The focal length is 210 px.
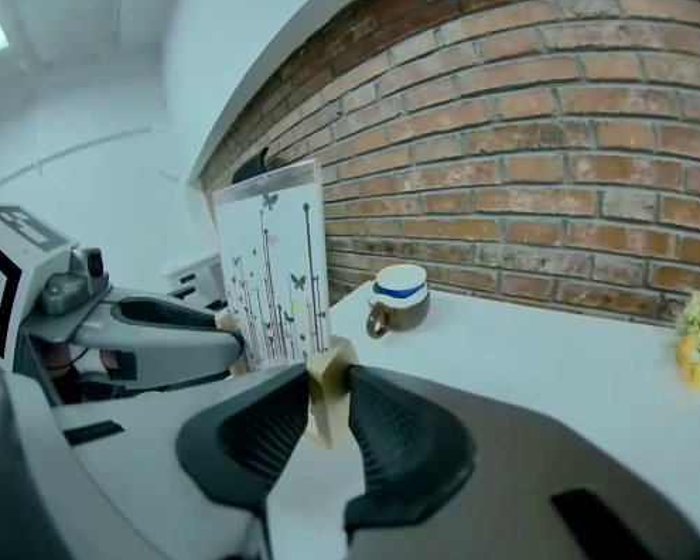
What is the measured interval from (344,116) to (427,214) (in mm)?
351

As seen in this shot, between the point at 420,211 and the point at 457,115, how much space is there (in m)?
0.22

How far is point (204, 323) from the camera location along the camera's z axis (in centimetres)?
14.2

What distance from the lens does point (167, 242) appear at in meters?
1.70

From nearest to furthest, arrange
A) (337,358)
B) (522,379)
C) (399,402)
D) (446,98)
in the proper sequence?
(399,402) → (337,358) → (522,379) → (446,98)

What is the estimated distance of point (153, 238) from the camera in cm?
159.0

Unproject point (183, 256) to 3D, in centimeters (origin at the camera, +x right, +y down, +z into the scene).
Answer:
(-154.8, -19.9, 165.1)

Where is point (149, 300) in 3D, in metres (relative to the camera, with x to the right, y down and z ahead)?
(-0.146, 0.018, 0.120)

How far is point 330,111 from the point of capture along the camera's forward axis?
19.97 inches

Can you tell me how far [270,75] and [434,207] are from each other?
2.323 ft

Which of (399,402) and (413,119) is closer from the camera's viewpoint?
(399,402)

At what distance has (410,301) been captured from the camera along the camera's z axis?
0.982 feet

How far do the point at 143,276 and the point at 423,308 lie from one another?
2.48 m

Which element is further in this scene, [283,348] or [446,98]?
[446,98]

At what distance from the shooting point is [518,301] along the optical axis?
1.349ft

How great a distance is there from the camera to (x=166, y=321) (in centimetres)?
13.0

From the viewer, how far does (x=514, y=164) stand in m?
0.31

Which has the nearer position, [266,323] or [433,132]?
[266,323]

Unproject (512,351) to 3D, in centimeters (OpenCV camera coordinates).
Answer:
(21.8, 9.8, 24.7)

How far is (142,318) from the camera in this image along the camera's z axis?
0.393 feet

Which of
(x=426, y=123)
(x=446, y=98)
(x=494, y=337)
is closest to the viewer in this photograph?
(x=494, y=337)

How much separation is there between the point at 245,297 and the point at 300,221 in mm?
64

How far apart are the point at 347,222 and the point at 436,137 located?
0.36 metres
